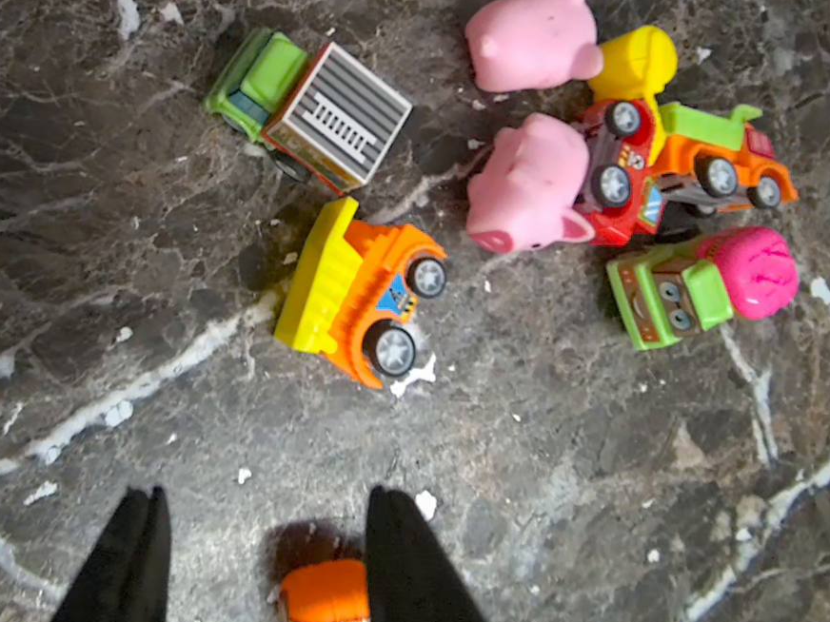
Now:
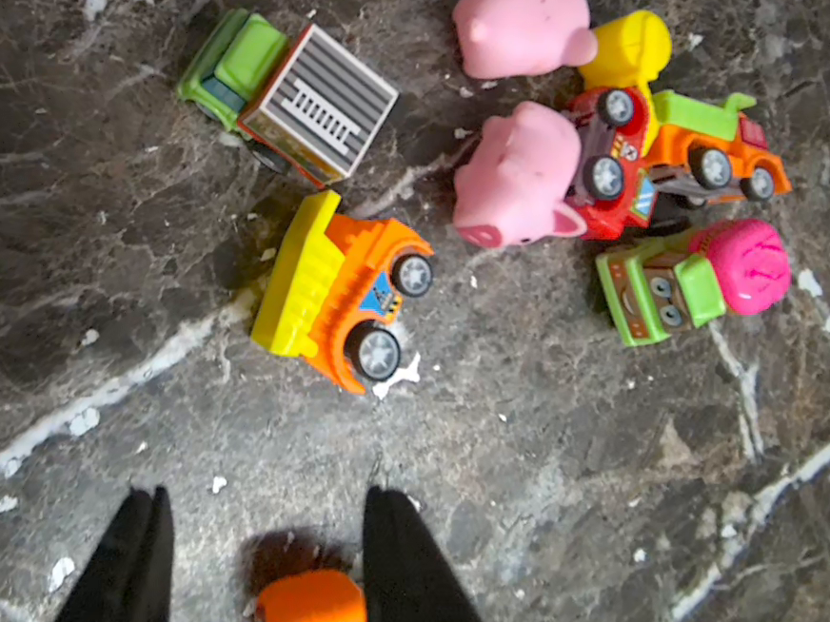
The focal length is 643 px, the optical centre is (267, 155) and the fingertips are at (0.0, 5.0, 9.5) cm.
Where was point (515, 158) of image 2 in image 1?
[525, 167]
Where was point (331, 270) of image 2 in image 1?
[350, 272]
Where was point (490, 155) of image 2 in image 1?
[501, 164]
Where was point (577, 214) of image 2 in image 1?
[585, 220]
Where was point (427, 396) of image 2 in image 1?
[443, 395]
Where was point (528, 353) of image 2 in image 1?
[541, 355]
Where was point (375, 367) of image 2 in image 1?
[392, 363]
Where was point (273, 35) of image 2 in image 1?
[295, 52]
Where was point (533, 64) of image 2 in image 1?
[543, 78]
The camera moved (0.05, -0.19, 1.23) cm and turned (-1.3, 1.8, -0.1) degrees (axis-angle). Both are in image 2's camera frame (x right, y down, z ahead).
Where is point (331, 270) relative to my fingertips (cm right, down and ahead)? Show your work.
Same point in image 1: (350, 272)
Lens distortion: small, but non-square pixels can throw off triangulation
Estimated depth ≈ 17.1 cm
Right of the camera ≈ 1.7 cm
Down from the camera ≈ 2.9 cm
From the fingertips = (right, down, depth) - fingertips = (1.7, 2.9, 17.1) - (0.0, 5.0, 9.5) = (1.7, -2.1, 7.6) cm
Between the fingers? no
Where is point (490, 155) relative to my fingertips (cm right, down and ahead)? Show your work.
Same point in image 1: (501, 164)
Lens distortion: small
Corrected for the turn = (501, 164) rotated by (1.3, -1.8, 0.1) degrees = (478, 150)
Parallax in x = 478 - 490 = -12 px
Pixels from centre = 478 - 267 = 211 px
Depth = (focal length * move right - pixels from centre * move ahead) / parallax = (643 * 0.05 - 211 * 1.23) / (-12) = (32.15 - 259.53) / (-12) = -227.38 / (-12) = 18.9 cm
Right of the camera = (x - centre x) * depth / focal length = (490 - 267) * 18.9 / 643 = 6.6 cm
Down from the camera = (y - centre y) * depth / focal length = (155 - 155) * 18.9 / 643 = 0.0 cm
From the fingertips = (right, down, depth) - fingertips = (6.6, 0.0, 18.9) - (0.0, 5.0, 9.5) = (6.6, -5.0, 9.4) cm
Between the fingers? no
